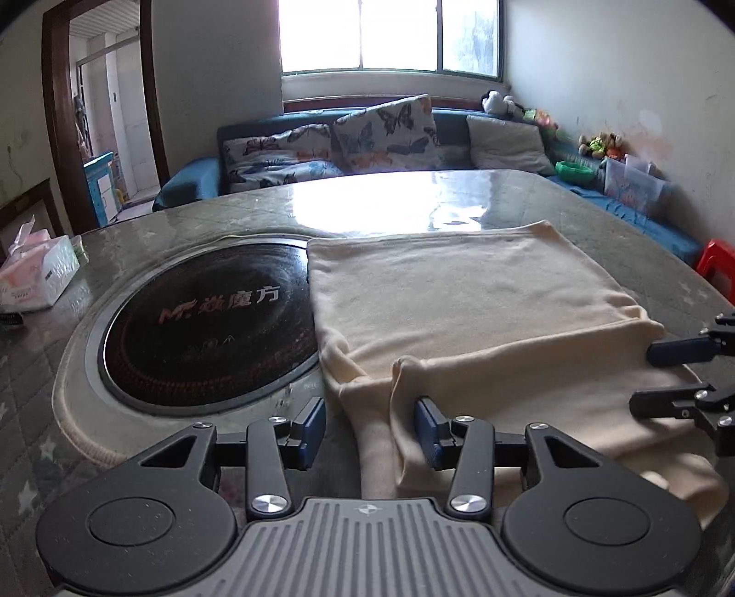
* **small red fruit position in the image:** not in frame
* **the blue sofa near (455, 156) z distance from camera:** 78.1 inches
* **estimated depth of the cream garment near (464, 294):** 10.2 inches
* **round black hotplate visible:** yes
